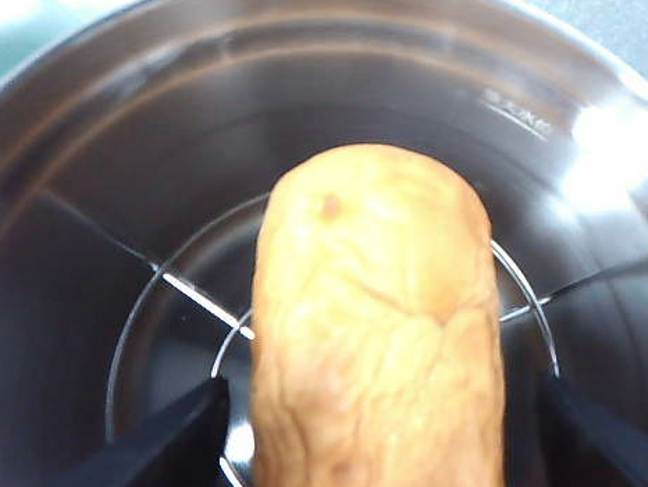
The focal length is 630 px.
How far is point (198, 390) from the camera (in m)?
0.113
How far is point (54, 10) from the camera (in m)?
0.148
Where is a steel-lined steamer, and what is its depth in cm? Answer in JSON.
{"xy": [593, 95], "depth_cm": 11.2}
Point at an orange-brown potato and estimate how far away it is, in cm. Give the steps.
Position in the image: (378, 359)
Endpoints: (253, 361), (502, 361)
Size in pixels = 502 - 253 = 249 px
Real size: about 4.4 cm
Distance = focal length * real size / size in pixels = 630 * 4.4 / 249 = 11.1 cm
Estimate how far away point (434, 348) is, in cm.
10.4
